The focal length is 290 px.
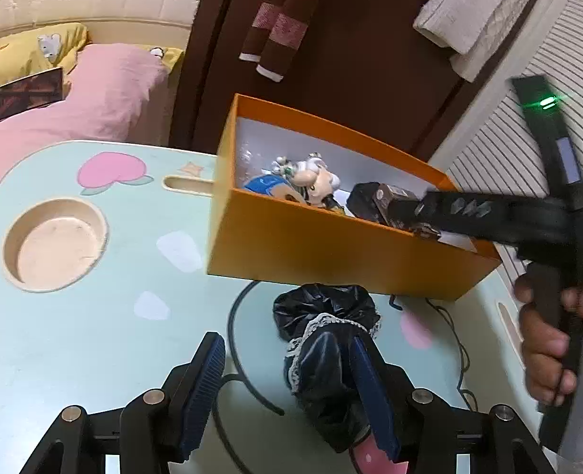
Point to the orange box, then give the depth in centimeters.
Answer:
(335, 252), 16.8 centimeters

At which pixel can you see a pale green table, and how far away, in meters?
(49, 342), 0.100 meters

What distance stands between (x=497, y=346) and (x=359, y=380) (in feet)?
0.812

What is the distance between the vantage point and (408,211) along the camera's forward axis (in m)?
0.183

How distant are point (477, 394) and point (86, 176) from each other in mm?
364

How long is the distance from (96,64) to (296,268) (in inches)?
25.56

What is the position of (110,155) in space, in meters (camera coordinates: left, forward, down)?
(0.154, 0.209, -0.074)

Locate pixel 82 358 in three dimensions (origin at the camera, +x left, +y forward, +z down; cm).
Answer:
(10.0, 10.5, 5.5)

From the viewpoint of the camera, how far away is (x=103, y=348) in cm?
11.3

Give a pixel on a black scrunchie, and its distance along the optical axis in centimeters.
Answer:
(325, 352), 12.0 centimeters

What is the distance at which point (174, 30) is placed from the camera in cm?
56.6

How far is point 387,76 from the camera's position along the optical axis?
689 millimetres

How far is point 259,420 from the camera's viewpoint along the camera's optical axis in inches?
4.74

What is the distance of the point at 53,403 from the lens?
82 mm

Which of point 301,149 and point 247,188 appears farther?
point 301,149

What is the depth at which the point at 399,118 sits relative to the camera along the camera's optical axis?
2.580 ft

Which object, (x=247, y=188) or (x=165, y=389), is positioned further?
(x=247, y=188)

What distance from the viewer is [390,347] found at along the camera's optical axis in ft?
0.606

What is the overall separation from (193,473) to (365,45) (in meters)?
0.840

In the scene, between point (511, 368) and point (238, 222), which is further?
point (511, 368)
